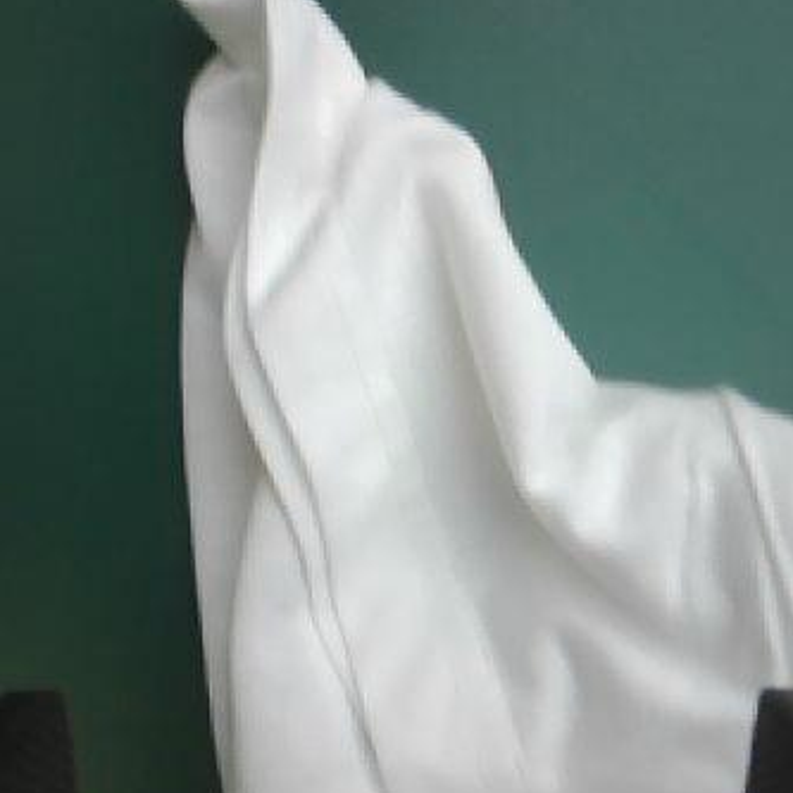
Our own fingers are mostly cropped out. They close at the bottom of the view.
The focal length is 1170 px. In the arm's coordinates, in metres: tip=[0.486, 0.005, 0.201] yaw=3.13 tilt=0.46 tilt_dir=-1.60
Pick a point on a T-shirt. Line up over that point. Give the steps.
T-shirt: at (560, 596)
Going straight down, the gripper lands at: (411, 676)
Error right in the image: about 0.031 m
Error up in the image: about 0.015 m
Image right, in the arm's axes = (cos(yaw), sin(yaw)) = (cos(3.13), sin(3.13)) = (-1.000, 0.012)
Image up, in the arm's axes = (-sin(yaw), cos(yaw)) = (-0.012, -1.000)
Move = error right * image right + error up * image up = 0.031 * (-1.000, 0.012) + 0.015 * (-0.012, -1.000) = (-0.031, -0.015) m
Goal = tip + move = (0.486, 0.005) + (-0.031, -0.015) = (0.455, -0.010) m
Length of the move = sqrt((-0.031)^2 + (-0.015)^2) = 0.034 m
Already lined up (within 0.02 m)? 0.034 >= 0.02, so no
